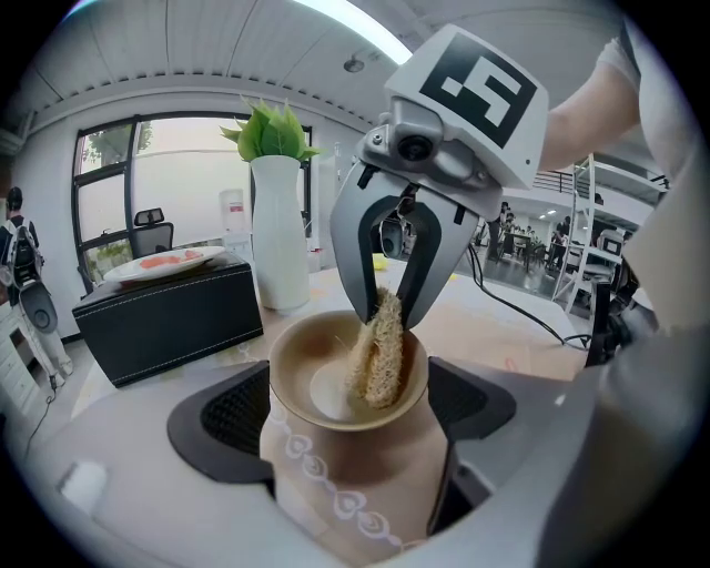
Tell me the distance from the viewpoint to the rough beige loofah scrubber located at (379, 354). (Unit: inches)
4.6

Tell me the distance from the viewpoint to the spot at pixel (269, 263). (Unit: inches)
9.3

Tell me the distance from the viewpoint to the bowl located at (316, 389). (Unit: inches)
5.0

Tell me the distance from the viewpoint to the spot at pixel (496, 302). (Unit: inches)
11.9

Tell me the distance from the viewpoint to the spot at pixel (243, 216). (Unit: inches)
65.7

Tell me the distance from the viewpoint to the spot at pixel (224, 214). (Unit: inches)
58.9

